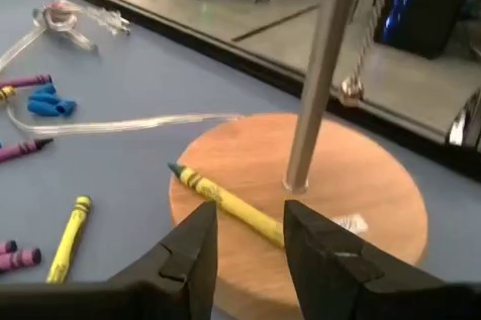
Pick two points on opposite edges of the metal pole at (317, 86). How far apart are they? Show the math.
Actual size ~ 1.0 cm
Opposite edges: (305, 83), (329, 90)
Size in pixels = sqrt((329 - 305)**2 + (90 - 83)**2) = 25 px
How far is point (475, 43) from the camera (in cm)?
257.1
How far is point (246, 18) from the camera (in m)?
2.714
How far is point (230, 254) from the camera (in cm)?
14.8
